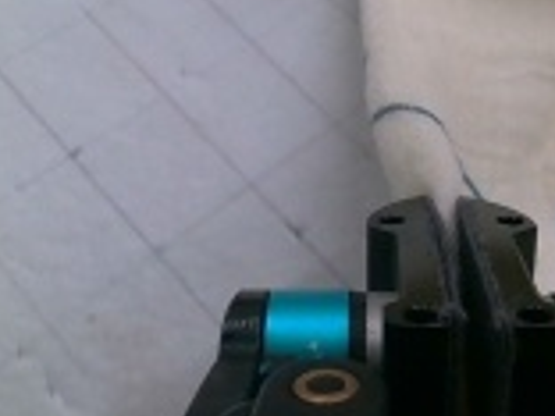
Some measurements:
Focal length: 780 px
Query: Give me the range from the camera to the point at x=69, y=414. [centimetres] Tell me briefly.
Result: The distance from the camera to the point at x=69, y=414 is 11.5 centimetres.
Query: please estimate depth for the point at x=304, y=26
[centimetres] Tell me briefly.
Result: The camera is separated from the point at x=304, y=26 by 15.1 centimetres.
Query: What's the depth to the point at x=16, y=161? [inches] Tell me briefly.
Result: Along the camera's viewing axis, the point at x=16, y=161 is 5.3 inches out.
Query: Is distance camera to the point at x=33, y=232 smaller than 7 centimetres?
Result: no
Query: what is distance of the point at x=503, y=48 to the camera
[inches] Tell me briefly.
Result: The point at x=503, y=48 sits 5.3 inches from the camera.
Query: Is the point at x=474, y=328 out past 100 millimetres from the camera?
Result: no
